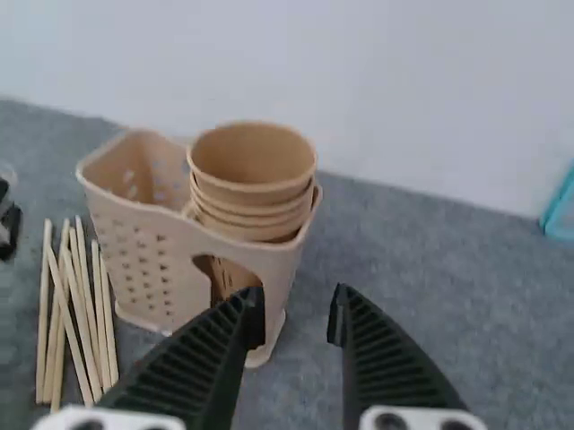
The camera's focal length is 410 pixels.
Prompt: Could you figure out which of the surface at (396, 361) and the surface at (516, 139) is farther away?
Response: the surface at (516, 139)

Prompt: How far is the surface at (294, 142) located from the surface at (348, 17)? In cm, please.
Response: 23.2 cm

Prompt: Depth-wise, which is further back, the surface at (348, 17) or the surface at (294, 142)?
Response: the surface at (348, 17)

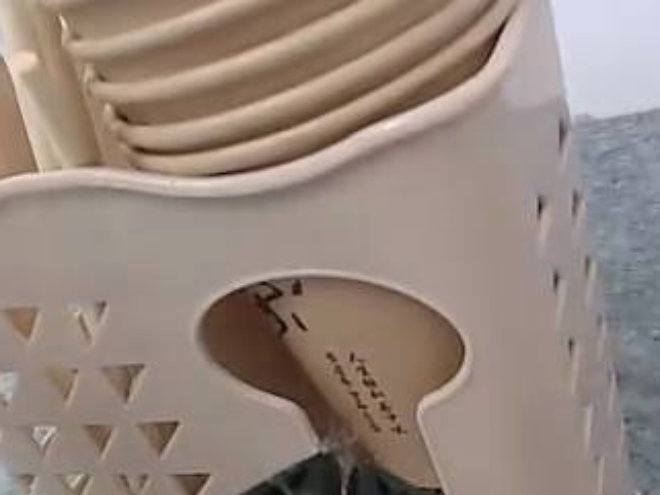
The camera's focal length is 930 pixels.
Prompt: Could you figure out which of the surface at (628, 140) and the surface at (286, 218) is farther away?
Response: the surface at (628, 140)

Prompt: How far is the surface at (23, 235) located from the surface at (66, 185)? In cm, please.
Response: 1.7 cm

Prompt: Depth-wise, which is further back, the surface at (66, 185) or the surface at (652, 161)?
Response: the surface at (652, 161)

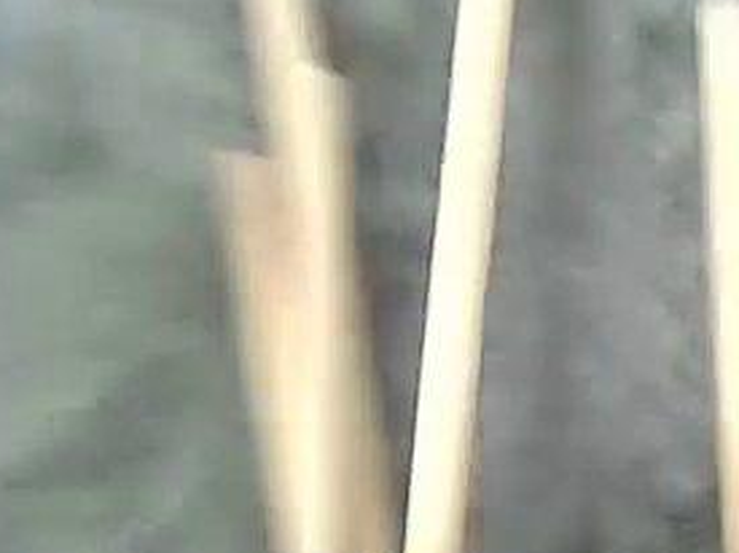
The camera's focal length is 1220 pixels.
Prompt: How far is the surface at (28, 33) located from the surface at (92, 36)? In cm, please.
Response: 1.0 cm

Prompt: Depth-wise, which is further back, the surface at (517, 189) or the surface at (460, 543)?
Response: the surface at (517, 189)

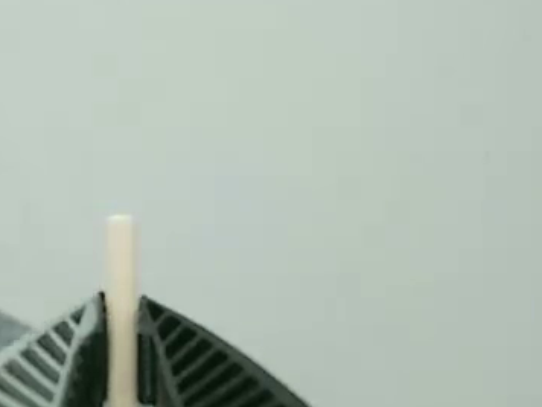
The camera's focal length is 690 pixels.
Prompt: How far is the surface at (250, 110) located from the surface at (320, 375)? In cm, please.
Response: 17.8 cm

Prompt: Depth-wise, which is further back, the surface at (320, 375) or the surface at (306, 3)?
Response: the surface at (320, 375)

